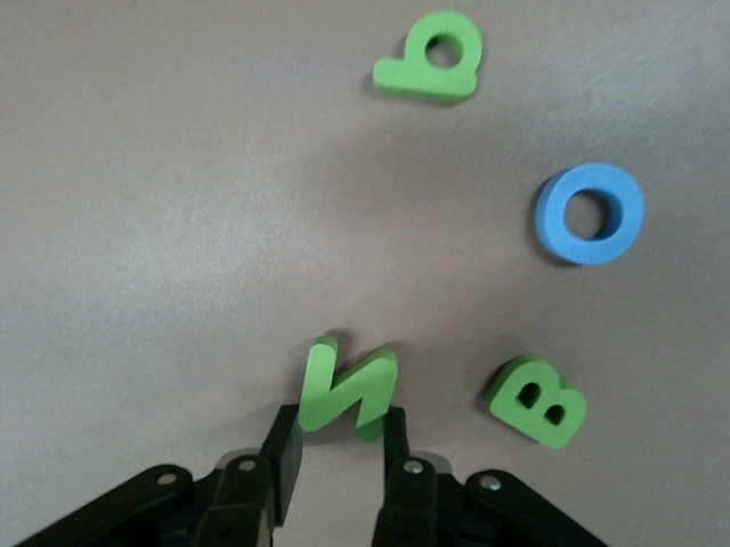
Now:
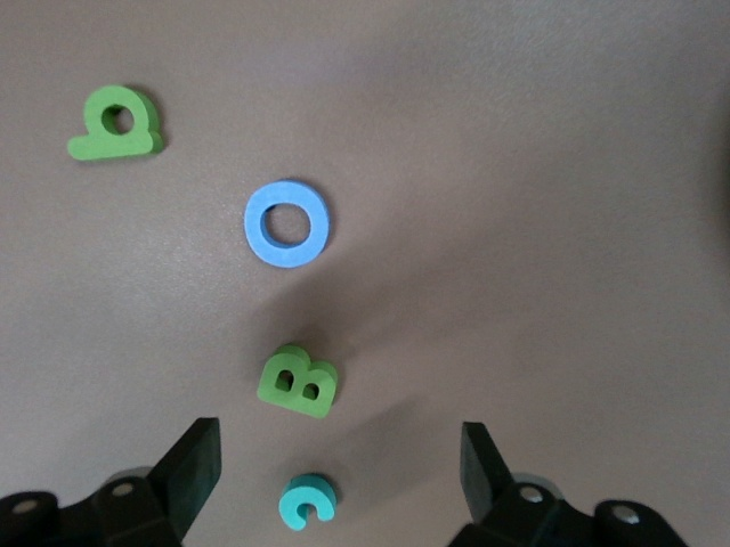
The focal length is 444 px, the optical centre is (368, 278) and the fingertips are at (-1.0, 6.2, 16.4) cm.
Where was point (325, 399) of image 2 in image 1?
[568, 428]
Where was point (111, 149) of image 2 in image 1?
[423, 82]
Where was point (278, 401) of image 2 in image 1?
[510, 418]
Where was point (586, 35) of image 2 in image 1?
out of view
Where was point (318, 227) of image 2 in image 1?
[629, 225]
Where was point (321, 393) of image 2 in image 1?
[566, 420]
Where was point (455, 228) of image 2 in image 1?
out of view
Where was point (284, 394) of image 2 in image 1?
[521, 411]
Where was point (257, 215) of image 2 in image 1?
[565, 196]
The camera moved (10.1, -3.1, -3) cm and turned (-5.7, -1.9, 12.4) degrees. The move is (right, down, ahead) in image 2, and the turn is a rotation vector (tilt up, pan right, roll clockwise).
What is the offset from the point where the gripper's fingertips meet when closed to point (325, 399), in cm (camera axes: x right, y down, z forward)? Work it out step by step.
Match in image 1: (568, 428)
Lens distortion: small
With the camera's turn undone = (568, 428) rotated by (5.7, 1.9, -12.4) degrees = (604, 335)
Parallax in x = 604 − 325 = 279 px
Pixels from centre = 604 − 368 = 236 px
Depth = (focal length × move right − pixels from centre × move ahead) / parallax = (444 × 10.1 − 236 × (-3)) / 279 = (4484.4 − (-708)) / 279 = 5192.4 / 279 = 18.6 cm
Right of the camera = (x − centre x) × depth / focal length = (325 − 368) × 18.6 / 444 = -1.8 cm
Down from the camera = (y − centre y) × depth / focal length = (399 − 278) × 18.6 / 444 = 5.1 cm
From the fingertips = (right, down, depth) − fingertips = (-1.8, 5.1, 18.6) − (-1.0, 6.2, 16.4) = (-0.8, -1.1, 2.2) cm
Is that point where the fingertips would close? no
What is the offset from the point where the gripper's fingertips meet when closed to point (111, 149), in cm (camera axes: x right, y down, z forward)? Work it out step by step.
Match in image 1: (423, 82)
Lens distortion: small
With the camera's turn undone = (423, 82) rotated by (5.7, 1.9, -12.4) degrees = (390, 17)
Parallax in x = 390 − 111 = 279 px
Pixels from centre = 390 − 368 = 22 px
Depth = (focal length × move right − pixels from centre × move ahead) / parallax = (444 × 10.1 − 22 × (-3)) / 279 = (4484.4 − (-66)) / 279 = 4550.4 / 279 = 16.3 cm
Right of the camera ≈ -9.6 cm
Down from the camera ≈ -4.8 cm
From the fingertips = (right, down, depth) − fingertips = (-9.6, -4.8, 16.3) − (-1.0, 6.2, 16.4) = (-8.6, -11.0, -0.1) cm
Is that point where the fingertips would close? no
